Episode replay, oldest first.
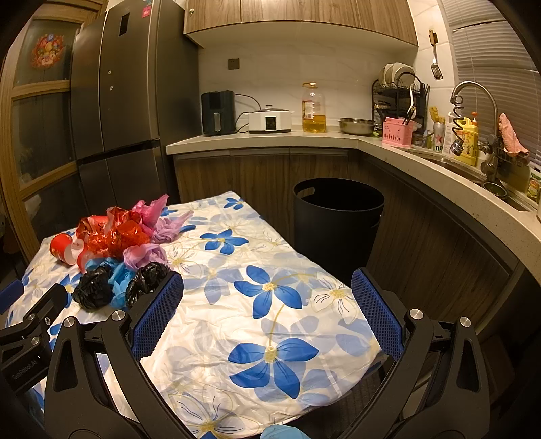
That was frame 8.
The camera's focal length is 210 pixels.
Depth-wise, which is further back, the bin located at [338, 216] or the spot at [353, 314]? bin located at [338, 216]
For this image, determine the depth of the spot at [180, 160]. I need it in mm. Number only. 1001
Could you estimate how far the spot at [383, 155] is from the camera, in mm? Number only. 639
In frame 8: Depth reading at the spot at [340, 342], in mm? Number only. 213
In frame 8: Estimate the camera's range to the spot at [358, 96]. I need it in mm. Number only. 1269
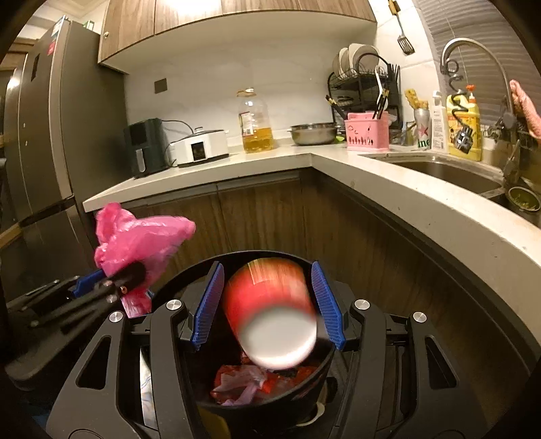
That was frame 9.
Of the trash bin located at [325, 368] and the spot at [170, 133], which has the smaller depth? trash bin located at [325, 368]
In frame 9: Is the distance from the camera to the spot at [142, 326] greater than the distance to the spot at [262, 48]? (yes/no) No.
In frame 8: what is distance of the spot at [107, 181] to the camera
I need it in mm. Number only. 924
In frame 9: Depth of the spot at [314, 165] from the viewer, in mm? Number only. 636
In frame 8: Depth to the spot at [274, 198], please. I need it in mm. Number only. 1072
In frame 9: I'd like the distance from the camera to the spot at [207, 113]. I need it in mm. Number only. 1088
